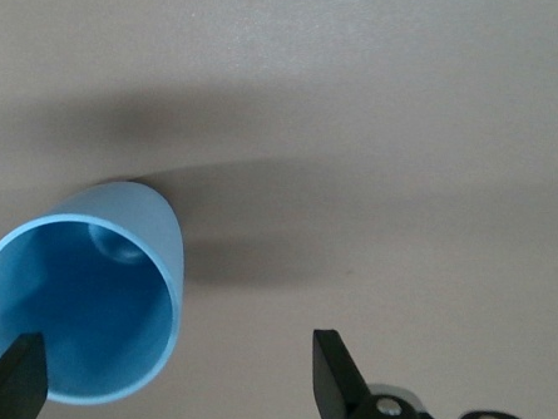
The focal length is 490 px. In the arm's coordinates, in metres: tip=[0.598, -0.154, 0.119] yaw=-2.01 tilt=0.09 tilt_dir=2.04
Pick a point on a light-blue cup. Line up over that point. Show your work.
Light-blue cup: pixel (78, 309)
Spot straight below the gripper: (188, 299)
Gap right in the picture ≈ -0.061 m
Gap up in the picture ≈ -0.028 m
Picture right, in the arm's axes = (cos(yaw), sin(yaw)) = (cos(-2.01), sin(-2.01)) = (-0.425, -0.905)
Picture up, in the arm's axes = (-sin(yaw), cos(yaw)) = (0.905, -0.425)
Move = gap right × picture right + gap up × picture up = -0.061 × (-0.425, -0.905) + (-0.028) × (0.905, -0.425) = (0.001, 0.067) m
Target = tip + move = (0.598, -0.154) + (0.001, 0.067) = (0.599, -0.087) m
Length of the move = √(0.001² + 0.067²) = 0.067 m
Lined up to begin with (within 0.02 m)? 0.067 ≥ 0.02, so no
